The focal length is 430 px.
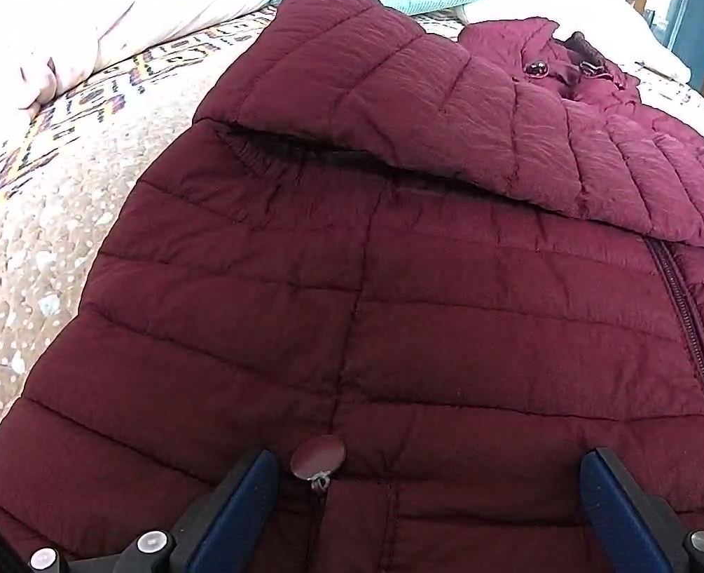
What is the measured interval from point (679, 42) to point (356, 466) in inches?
147.60

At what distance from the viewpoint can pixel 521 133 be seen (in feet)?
0.65

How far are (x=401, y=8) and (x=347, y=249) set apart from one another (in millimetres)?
739

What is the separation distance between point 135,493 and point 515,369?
11.6 centimetres

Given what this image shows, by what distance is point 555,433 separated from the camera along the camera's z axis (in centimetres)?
10.5

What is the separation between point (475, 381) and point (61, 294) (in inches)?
7.64

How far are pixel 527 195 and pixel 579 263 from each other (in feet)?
0.14

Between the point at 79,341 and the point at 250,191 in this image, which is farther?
the point at 250,191

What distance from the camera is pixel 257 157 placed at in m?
0.20

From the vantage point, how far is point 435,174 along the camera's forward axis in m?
0.19

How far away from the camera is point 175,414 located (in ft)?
0.38

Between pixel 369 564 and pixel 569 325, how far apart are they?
0.10 meters

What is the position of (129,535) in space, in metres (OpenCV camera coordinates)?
(-0.061, 0.060, 0.087)

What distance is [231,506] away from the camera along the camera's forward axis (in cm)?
8.2

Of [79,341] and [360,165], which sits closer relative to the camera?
[79,341]

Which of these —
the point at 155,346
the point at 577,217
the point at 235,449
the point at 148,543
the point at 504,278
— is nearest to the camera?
the point at 148,543

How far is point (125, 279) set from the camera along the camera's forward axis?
0.481 ft

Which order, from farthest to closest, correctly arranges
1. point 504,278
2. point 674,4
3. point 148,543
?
point 674,4, point 504,278, point 148,543

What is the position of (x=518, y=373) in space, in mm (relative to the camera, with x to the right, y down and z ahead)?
(49, 26, 121)

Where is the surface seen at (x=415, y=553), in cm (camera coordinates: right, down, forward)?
(1.2, 6.0, 8.3)

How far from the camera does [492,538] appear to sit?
8.5cm

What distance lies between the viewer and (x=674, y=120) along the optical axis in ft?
1.06
